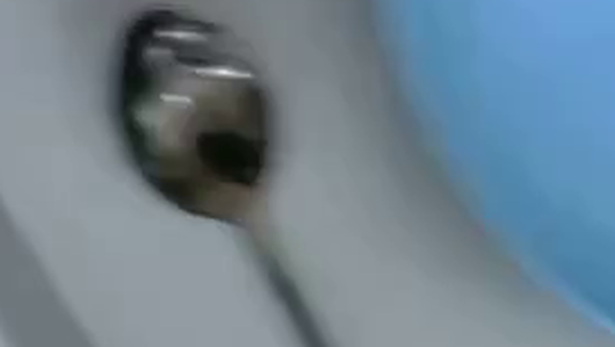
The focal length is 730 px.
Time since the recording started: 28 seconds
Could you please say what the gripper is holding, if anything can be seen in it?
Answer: No gripper is visible in the photo, and nothing can be seen being held.
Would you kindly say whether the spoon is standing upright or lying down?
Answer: The spoon appears to be lying down on the surface.
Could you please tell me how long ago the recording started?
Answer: 28 seconds ago.
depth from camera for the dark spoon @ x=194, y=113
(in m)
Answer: 0.190m
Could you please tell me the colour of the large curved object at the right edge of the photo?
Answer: It is blue.
